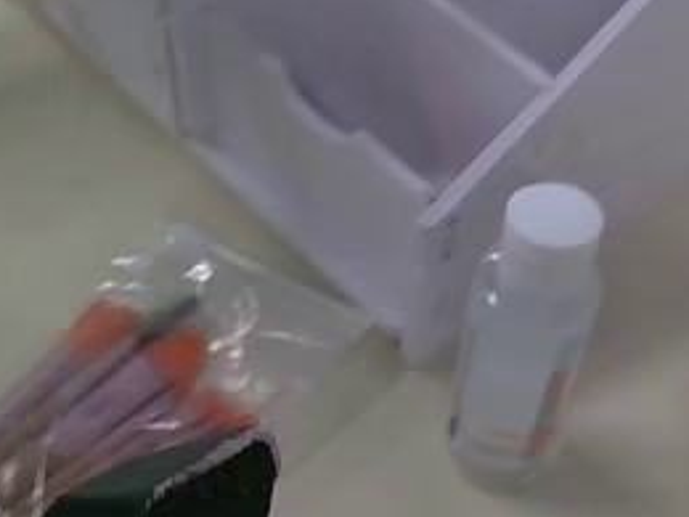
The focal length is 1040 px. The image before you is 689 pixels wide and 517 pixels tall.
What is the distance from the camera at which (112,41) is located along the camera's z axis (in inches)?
15.15

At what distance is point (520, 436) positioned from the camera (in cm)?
28.2

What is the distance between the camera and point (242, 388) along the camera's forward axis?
325 millimetres

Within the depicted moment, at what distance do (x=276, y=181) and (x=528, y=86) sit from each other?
89 mm

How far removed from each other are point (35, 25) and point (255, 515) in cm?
37.4

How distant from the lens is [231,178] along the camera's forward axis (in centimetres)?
36.5

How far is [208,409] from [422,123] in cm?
12.1

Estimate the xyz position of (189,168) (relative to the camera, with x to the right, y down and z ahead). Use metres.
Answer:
(-0.053, -0.031, 0.387)

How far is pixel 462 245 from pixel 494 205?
0.01m

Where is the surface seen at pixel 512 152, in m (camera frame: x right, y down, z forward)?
(0.046, -0.029, 0.284)

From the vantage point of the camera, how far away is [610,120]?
311mm

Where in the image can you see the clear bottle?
[528,332]

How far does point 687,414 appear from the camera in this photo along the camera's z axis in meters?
0.32

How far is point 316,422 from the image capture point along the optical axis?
31.8 centimetres

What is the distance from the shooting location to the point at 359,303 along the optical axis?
13.22 inches
